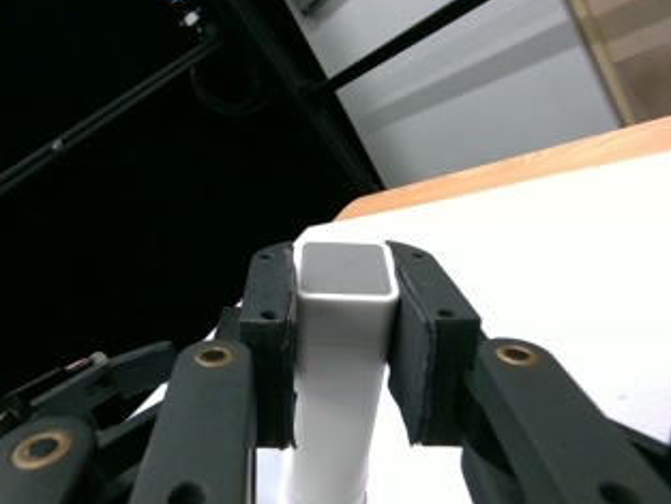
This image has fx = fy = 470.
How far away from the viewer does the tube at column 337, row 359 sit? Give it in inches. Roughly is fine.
4
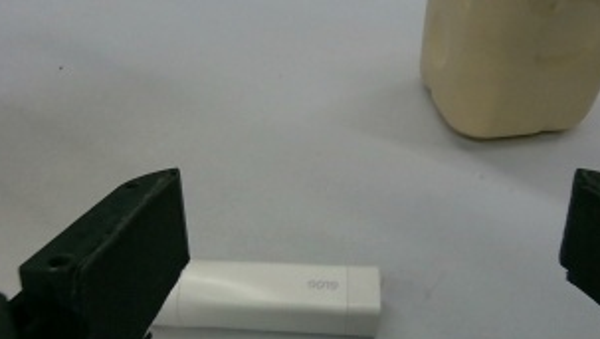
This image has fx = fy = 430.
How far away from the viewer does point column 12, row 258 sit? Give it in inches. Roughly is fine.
8
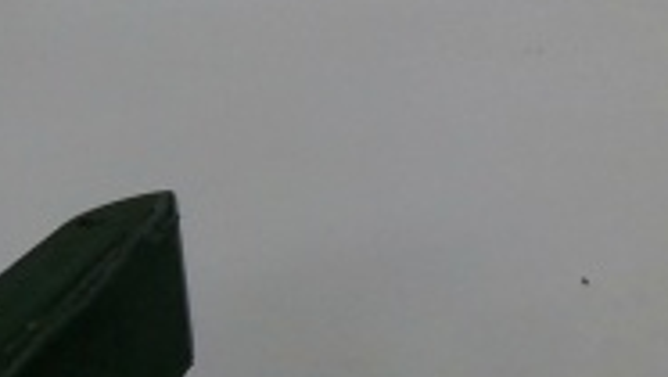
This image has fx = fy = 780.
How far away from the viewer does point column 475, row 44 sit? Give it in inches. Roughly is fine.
12
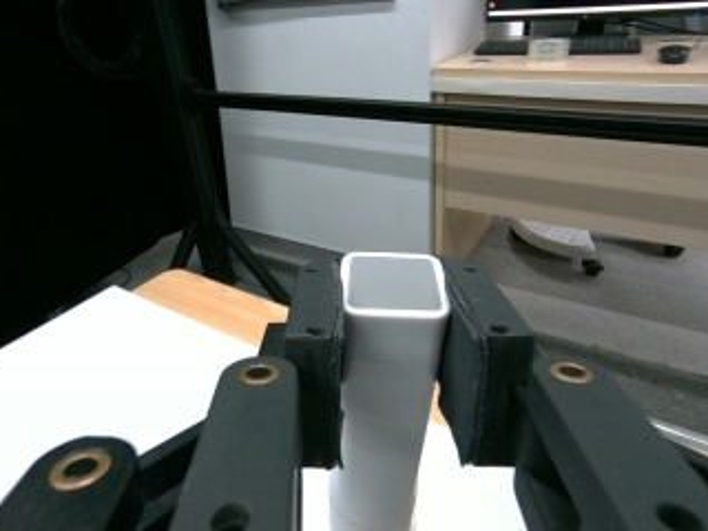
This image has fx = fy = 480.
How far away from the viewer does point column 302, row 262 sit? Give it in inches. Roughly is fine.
75
